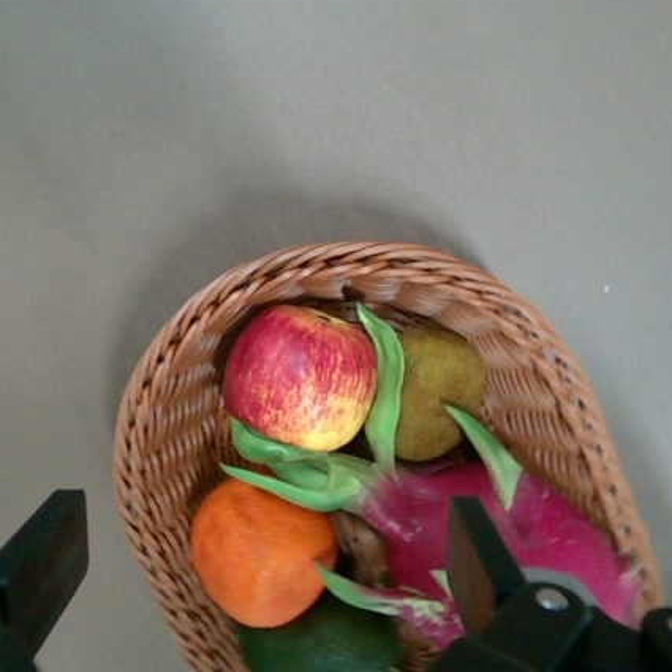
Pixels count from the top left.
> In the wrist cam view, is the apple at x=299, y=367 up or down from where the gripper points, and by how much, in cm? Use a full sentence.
The vertical component of the apple at x=299, y=367's offset from the gripper axis, in the wrist image, is 2.3 centimetres up.
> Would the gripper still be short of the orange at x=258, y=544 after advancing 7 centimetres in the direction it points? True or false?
True
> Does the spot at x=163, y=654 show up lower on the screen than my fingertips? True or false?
True.
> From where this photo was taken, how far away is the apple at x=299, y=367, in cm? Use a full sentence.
From the lens, the apple at x=299, y=367 is about 27.2 centimetres away.
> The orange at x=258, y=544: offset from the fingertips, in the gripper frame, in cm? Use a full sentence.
The gripper should go 1.3 centimetres left, 6.8 centimetres down and 12.7 centimetres forward.
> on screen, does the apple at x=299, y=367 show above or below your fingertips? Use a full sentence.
The apple at x=299, y=367 appears above the fingertips in the picture.
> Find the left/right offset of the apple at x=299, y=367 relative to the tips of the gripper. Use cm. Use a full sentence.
Measured left/right from the fingertips, the apple at x=299, y=367 sits 0.7 centimetres right.
